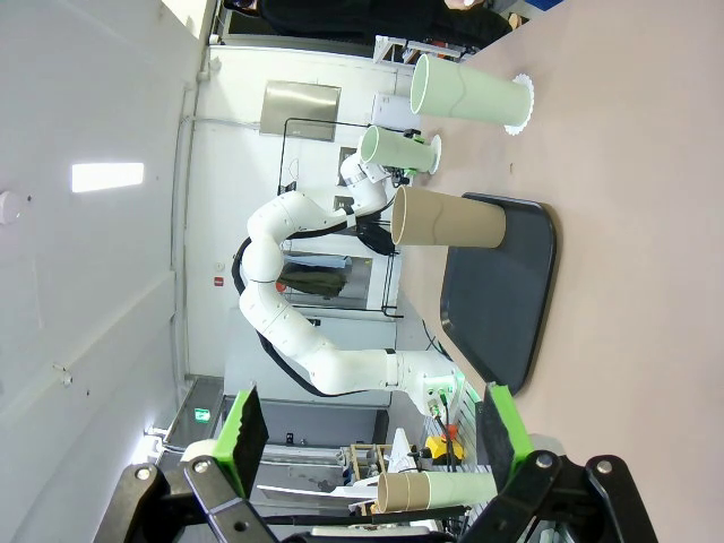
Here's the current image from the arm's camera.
Turn the image upside down: which of the mint cup at (448,89) or the brown-tan cup at (428,217) would now appear lower?
Answer: the mint cup
If the black tray at (493,299) were pushed directly toward the centre of the photo, which way would it move in the image, left or right?
Answer: left
